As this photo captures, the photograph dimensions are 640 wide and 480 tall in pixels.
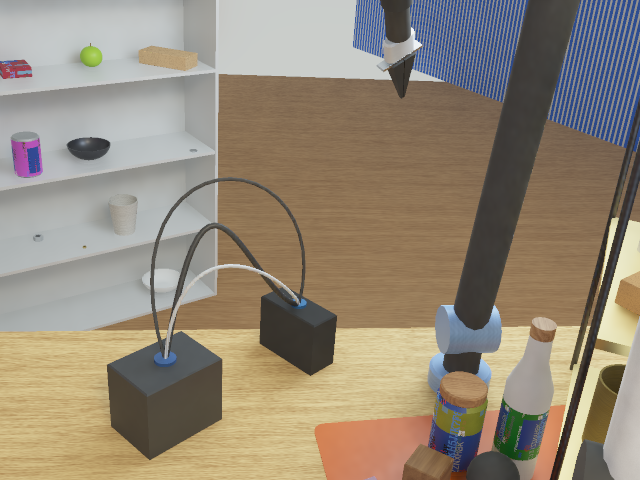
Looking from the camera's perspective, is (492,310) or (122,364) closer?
(122,364)

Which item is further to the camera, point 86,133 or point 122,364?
point 86,133

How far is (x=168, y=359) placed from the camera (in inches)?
40.36

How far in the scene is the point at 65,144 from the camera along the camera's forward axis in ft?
7.602

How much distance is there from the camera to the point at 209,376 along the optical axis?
1039 millimetres

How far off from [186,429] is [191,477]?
0.240 ft

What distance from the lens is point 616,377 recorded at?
1072 millimetres

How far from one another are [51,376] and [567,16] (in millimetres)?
868

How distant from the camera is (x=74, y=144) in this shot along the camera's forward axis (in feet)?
7.494

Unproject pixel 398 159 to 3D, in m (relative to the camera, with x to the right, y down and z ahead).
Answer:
(0.398, -0.408, 3.913)

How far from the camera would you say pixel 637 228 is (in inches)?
43.43

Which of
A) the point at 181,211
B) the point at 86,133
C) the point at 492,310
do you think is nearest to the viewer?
the point at 492,310

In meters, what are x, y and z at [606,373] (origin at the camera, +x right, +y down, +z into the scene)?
(0.394, 0.184, 1.061)

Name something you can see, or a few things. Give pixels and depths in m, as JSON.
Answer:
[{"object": "jar", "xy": [459, 418], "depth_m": 0.982}]

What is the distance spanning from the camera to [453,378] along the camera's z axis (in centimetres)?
100.8

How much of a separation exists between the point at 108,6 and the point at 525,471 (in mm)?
1788

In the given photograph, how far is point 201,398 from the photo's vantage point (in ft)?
3.423

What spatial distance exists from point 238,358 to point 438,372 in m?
0.315
